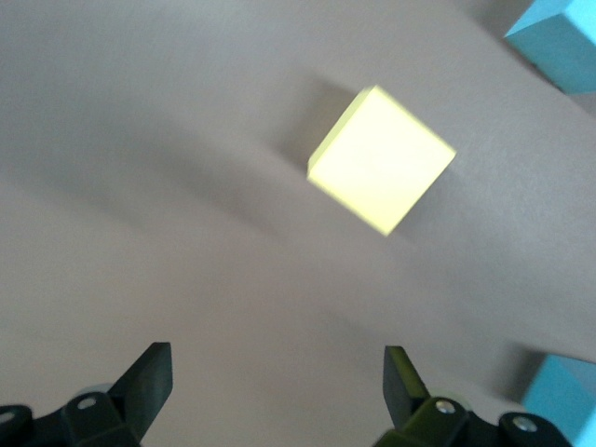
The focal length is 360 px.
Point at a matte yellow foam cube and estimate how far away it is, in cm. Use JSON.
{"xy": [379, 157], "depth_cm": 20.3}
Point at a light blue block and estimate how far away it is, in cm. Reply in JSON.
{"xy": [562, 391], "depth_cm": 29.1}
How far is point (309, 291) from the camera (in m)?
0.301
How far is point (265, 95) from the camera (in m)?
0.255
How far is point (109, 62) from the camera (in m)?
0.252
